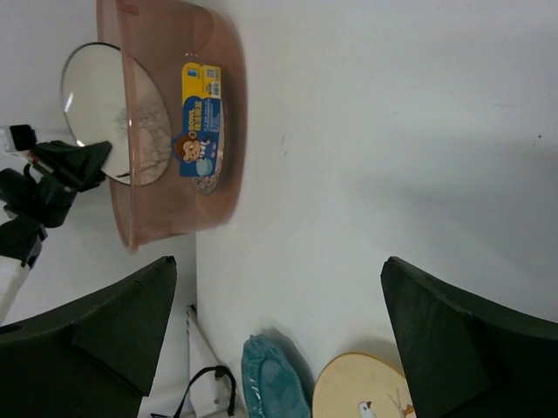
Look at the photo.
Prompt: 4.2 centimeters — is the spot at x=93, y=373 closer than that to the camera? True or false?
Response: False

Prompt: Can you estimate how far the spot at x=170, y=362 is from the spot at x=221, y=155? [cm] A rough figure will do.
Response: 72 centimeters

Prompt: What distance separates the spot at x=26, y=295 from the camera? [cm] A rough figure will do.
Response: 72 centimeters

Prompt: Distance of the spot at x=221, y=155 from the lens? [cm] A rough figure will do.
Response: 48 centimeters

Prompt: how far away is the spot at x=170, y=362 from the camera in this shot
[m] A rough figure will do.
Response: 0.94 meters

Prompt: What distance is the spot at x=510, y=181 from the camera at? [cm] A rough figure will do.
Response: 19 centimeters

